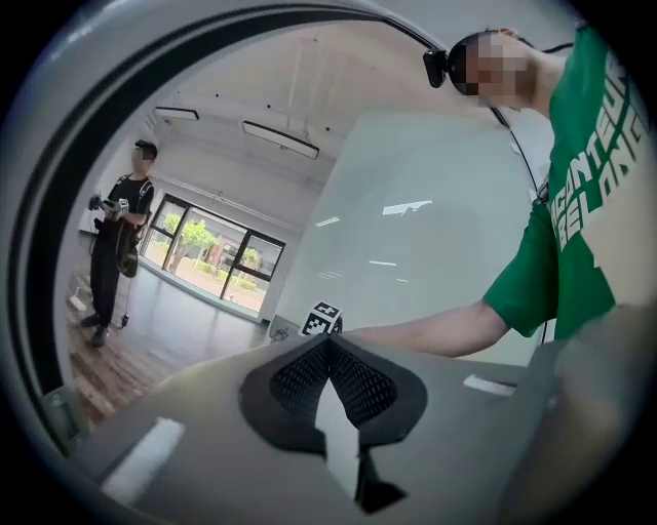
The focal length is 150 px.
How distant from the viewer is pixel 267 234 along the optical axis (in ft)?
10.64

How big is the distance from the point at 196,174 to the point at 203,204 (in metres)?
0.71

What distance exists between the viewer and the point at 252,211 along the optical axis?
286.6cm

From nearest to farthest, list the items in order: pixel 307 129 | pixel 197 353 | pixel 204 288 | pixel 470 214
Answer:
pixel 470 214
pixel 197 353
pixel 307 129
pixel 204 288

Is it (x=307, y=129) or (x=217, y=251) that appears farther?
(x=217, y=251)

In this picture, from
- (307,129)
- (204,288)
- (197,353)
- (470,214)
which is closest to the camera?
(470,214)

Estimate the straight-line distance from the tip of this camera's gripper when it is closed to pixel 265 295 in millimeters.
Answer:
3278

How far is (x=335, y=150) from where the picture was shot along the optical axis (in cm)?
246.0

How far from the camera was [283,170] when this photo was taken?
317.0cm

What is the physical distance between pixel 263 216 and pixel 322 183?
1521mm

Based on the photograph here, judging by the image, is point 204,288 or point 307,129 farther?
point 204,288

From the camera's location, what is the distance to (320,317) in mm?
340

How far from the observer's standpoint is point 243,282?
10.220 feet

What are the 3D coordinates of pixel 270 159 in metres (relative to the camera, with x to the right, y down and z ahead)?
(-1.271, -2.165, 2.953)

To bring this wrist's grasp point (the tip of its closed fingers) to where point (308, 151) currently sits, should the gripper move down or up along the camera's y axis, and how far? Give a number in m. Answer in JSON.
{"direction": "up", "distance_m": 1.563}

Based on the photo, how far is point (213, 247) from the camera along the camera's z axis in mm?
3014

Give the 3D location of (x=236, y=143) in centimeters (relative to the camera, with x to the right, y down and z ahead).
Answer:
(-198.8, -249.5, 260.9)

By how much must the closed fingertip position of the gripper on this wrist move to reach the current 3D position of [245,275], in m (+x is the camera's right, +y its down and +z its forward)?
(-1.814, 0.331, 3.035)

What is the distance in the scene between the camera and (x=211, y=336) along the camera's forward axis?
1.64m

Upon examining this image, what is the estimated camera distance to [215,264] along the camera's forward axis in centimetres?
299.1

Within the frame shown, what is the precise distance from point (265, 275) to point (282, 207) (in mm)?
1523

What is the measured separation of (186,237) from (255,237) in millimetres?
1695

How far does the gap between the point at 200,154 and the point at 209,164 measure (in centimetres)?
44.6

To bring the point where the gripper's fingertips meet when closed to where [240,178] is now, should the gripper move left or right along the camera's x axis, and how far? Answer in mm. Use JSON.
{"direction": "left", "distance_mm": 1942}

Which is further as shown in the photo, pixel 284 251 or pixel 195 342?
pixel 284 251

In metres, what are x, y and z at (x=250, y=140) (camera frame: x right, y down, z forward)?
(-1.591, -2.409, 2.543)

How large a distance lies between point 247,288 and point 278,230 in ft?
4.77
